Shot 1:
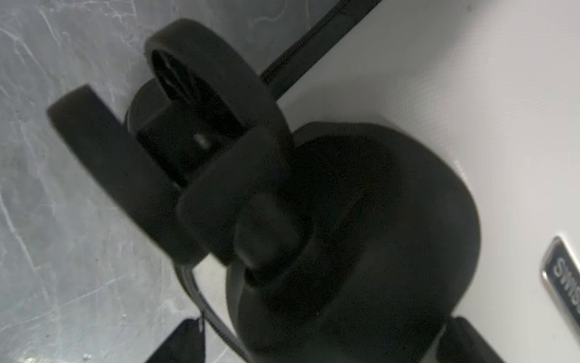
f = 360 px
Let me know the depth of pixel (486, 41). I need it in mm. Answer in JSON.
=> {"estimate_mm": 101}
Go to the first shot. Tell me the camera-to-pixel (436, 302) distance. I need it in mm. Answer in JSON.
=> {"estimate_mm": 88}
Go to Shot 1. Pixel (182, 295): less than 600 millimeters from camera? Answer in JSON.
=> {"estimate": true}
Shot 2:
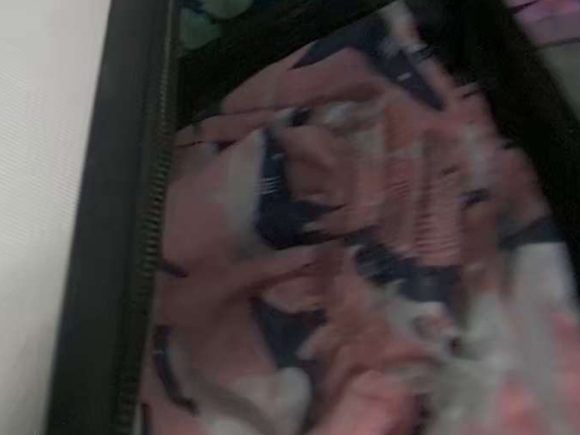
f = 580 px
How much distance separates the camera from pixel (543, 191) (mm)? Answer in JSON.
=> {"estimate_mm": 366}
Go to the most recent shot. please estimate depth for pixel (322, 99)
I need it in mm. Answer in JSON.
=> {"estimate_mm": 399}
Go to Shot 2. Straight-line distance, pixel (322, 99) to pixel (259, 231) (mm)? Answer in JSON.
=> {"estimate_mm": 94}
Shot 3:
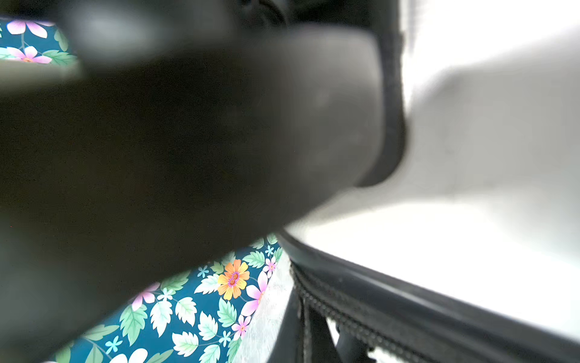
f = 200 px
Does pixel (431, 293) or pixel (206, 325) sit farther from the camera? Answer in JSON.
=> {"estimate": "pixel (206, 325)"}
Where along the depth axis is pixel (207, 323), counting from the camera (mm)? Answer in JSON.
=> {"estimate_mm": 555}
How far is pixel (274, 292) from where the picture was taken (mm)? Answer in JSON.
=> {"estimate_mm": 549}
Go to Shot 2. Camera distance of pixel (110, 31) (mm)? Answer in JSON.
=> {"estimate_mm": 132}
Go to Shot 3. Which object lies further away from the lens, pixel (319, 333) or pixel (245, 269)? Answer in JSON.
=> {"estimate": "pixel (245, 269)"}
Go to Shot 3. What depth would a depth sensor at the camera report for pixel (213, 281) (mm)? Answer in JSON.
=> {"estimate_mm": 587}
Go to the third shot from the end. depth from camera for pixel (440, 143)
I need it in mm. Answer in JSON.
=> {"estimate_mm": 97}
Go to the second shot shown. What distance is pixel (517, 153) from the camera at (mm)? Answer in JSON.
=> {"estimate_mm": 386}
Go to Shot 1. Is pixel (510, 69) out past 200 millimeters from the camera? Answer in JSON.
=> {"estimate": false}
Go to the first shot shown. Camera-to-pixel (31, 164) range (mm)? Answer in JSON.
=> {"estimate_mm": 241}
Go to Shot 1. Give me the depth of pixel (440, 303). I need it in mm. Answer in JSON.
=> {"estimate_mm": 88}
